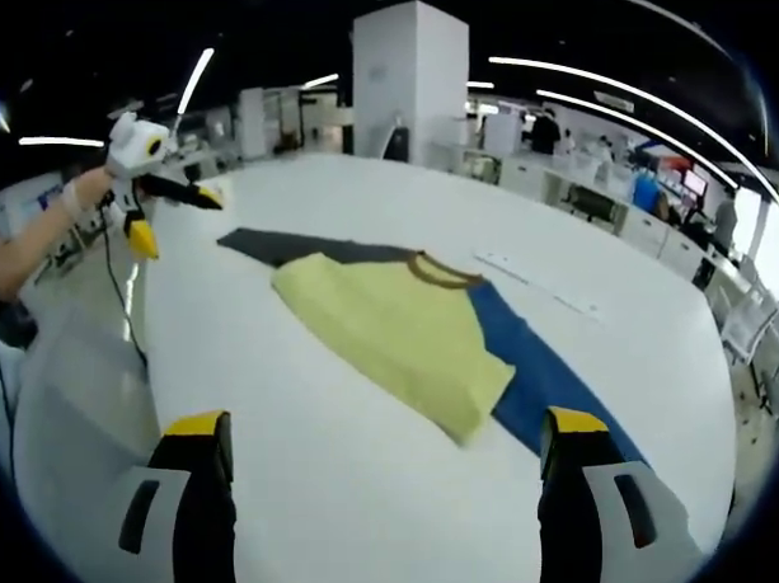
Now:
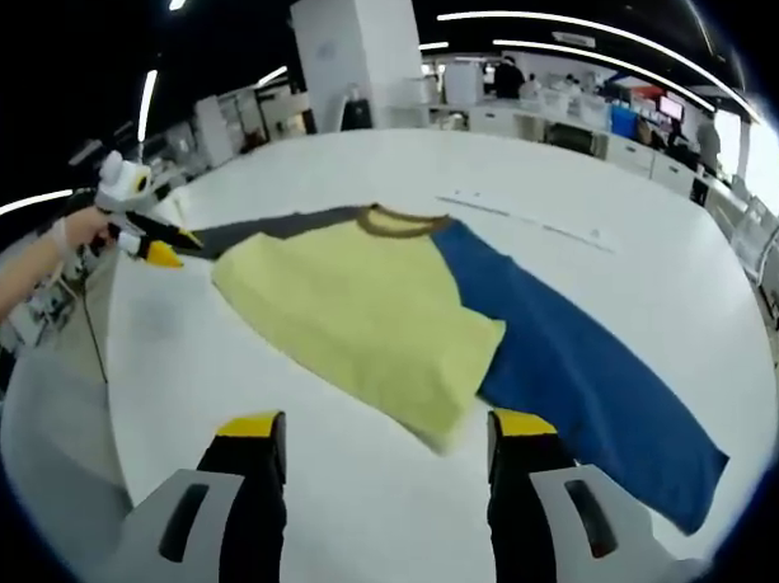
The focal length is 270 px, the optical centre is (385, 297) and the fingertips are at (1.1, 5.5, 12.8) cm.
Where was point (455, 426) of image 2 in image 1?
[476, 430]
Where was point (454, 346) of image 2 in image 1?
[477, 377]
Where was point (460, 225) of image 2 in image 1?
[490, 286]
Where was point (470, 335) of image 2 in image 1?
[489, 372]
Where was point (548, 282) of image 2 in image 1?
[550, 344]
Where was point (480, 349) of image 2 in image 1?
[496, 383]
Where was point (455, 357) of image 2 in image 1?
[477, 385]
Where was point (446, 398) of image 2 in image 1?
[472, 411]
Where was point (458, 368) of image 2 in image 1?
[479, 393]
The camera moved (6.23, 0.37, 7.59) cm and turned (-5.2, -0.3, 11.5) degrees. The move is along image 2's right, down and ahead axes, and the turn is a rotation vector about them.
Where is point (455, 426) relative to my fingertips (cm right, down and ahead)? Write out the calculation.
Match in image 1: (476, 430)
Lens distortion: too large to triangulate
Estimated depth ≈ 15.1 cm
Right of the camera ≈ 4.4 cm
Down from the camera ≈ 8.1 cm
Offset = (right, down, depth) - fingertips = (4.4, 8.1, 15.1) - (1.1, 5.5, 12.8) = (3.3, 2.6, 2.3) cm
Is that point where the fingertips would close? no
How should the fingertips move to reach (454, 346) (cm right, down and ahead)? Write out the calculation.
Match in image 1: (477, 377)
Lens distortion: too large to triangulate
Estimated depth ≈ 19.0 cm
Right of the camera ≈ 5.0 cm
Down from the camera ≈ 3.6 cm
Offset = (right, down, depth) - fingertips = (5.0, 3.6, 19.0) - (1.1, 5.5, 12.8) = (3.9, -1.9, 6.2) cm
Is that point where the fingertips would close? no
